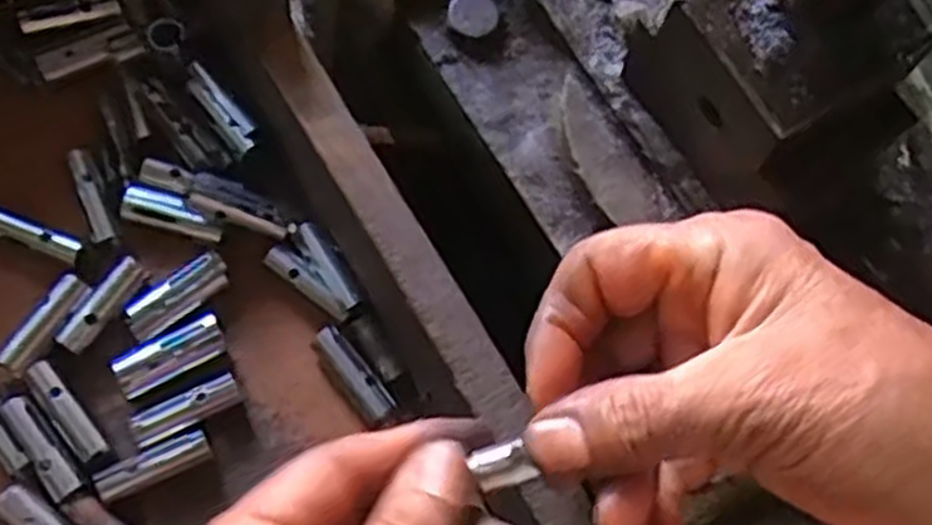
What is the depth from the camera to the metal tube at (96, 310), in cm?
31.5
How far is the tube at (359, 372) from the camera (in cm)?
32.5
